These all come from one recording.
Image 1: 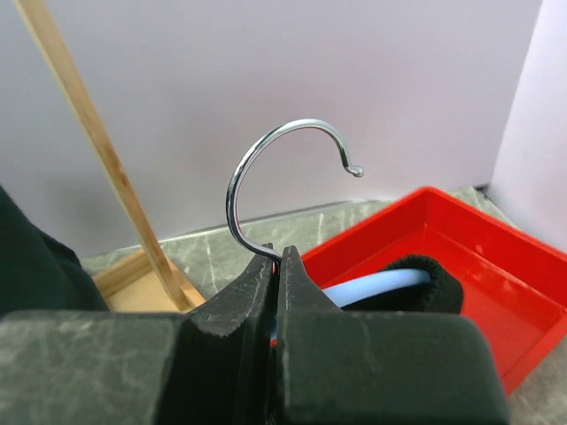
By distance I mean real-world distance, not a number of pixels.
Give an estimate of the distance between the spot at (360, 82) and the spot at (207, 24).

10.4 inches

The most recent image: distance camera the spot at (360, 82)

23.4 inches

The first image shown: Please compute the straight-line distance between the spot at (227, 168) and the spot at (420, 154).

15.1 inches

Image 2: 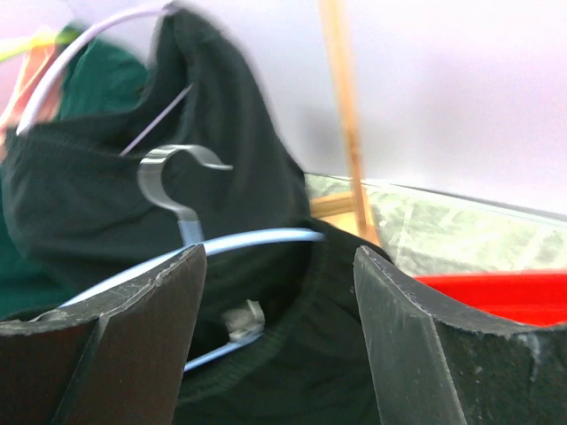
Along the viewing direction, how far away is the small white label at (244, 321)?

13.0 inches

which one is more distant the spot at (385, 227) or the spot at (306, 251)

the spot at (385, 227)

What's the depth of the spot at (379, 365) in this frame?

4.2 inches

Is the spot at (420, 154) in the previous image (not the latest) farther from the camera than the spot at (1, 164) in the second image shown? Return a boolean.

true

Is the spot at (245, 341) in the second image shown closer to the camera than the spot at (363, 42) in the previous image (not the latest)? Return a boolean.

true

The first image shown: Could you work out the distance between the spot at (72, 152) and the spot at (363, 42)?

20.7 inches

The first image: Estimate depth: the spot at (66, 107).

21.8 inches

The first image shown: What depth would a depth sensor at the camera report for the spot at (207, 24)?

20.2 inches

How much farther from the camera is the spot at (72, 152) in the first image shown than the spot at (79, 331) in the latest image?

21.0 inches

